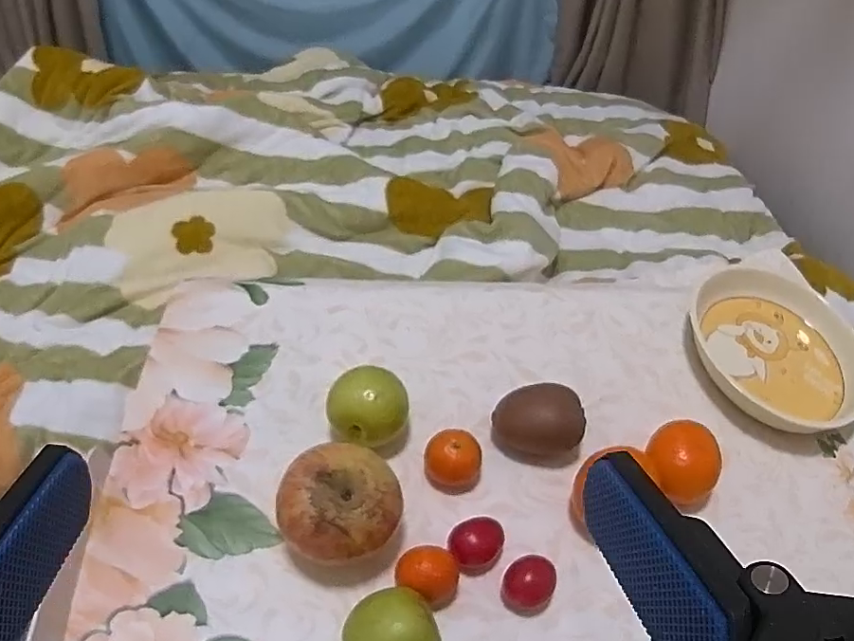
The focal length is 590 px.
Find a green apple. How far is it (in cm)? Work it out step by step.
Position in the image: (368, 399)
Edges: (328, 393), (406, 416)
Size in pixels = √((406 − 328)² + (416 − 393)²) = 81 px
Actual size ≈ 5.2 cm
Depth = focal length × actual size ÷ size in pixels = 590 × 5.2 ÷ 81 = 37.9 cm
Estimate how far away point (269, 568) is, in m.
0.319
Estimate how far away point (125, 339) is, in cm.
73.6
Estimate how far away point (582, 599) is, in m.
0.290
